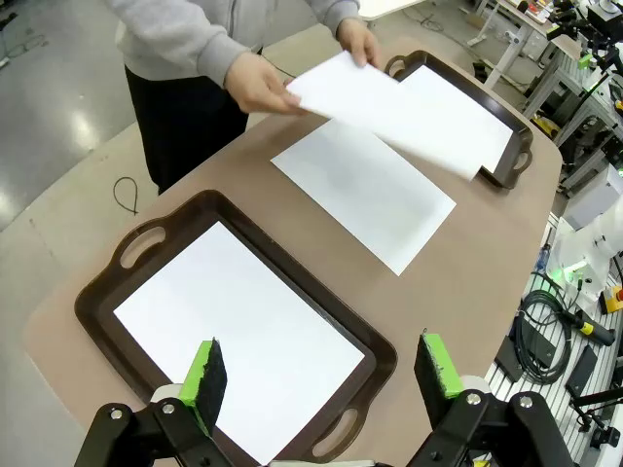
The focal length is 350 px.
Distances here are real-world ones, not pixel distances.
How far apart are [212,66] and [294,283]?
0.334 metres

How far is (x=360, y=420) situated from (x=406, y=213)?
1.172 ft

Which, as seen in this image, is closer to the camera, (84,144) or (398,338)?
(398,338)

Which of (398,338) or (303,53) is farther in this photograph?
(303,53)

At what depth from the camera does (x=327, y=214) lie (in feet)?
1.892

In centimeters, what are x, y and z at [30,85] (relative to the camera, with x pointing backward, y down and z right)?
(-173.7, -107.1, -196.8)

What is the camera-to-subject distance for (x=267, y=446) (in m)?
0.403

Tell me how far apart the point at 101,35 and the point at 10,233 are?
5.529 ft

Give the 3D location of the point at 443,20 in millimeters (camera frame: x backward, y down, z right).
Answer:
(-2831, -2130, 1320)

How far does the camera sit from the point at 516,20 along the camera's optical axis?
306.9cm

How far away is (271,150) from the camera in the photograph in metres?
0.616

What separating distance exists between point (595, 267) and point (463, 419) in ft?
3.130

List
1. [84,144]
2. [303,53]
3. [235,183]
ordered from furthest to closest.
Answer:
1. [303,53]
2. [84,144]
3. [235,183]

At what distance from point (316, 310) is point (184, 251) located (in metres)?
0.214

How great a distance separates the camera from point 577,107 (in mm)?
1421

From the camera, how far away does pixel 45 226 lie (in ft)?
4.453

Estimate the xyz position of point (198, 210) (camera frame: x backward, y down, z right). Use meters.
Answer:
(-0.524, -0.040, -0.172)

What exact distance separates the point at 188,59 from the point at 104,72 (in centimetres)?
199.5

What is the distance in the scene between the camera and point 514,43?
159.6cm

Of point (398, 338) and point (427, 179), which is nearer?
point (398, 338)

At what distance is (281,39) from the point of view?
7.313ft

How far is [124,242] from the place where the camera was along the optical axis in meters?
0.462

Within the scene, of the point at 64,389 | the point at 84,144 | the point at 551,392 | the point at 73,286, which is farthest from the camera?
the point at 84,144
